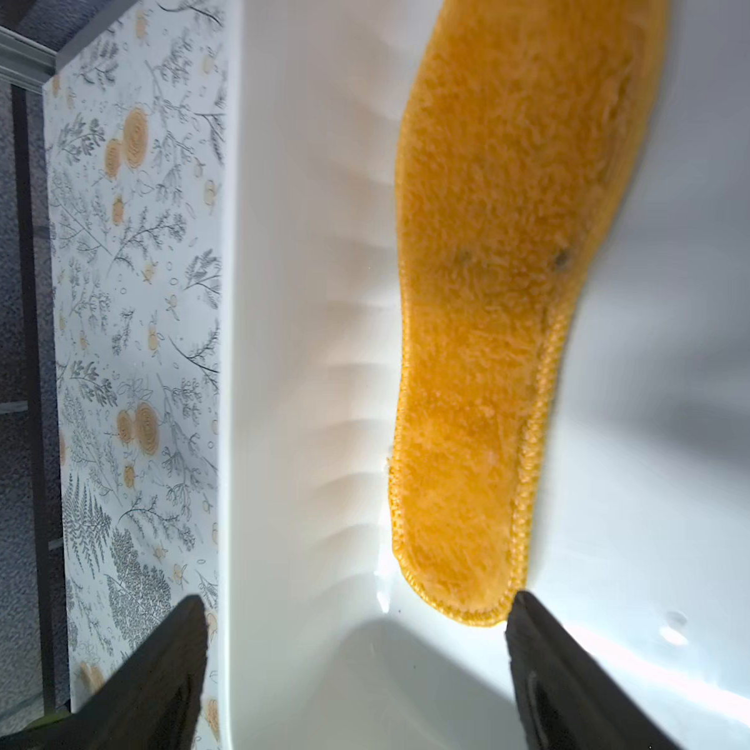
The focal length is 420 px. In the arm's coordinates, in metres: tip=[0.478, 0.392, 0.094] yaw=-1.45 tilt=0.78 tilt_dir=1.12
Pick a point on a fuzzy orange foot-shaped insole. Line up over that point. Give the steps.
Fuzzy orange foot-shaped insole: pixel (524, 126)
Going straight down, the gripper lands at: (472, 528)
Error right in the image ≈ 0.013 m
Error up in the image ≈ 0.119 m
Image right, in the arm's axes = (cos(yaw), sin(yaw)) = (cos(-1.45), sin(-1.45)) = (0.121, -0.993)
Image up, in the arm's axes = (-sin(yaw), cos(yaw)) = (0.993, 0.121)
Move = error right × image right + error up × image up = 0.013 × (0.121, -0.993) + 0.119 × (0.993, 0.121) = (0.120, 0.001) m
New position = tip + move = (0.478, 0.392) + (0.120, 0.001) = (0.598, 0.393) m
Length of the move = √(0.120² + 0.001²) = 0.120 m
Lined up before moving (within 0.02 m)? 0.120 ≥ 0.02, so no
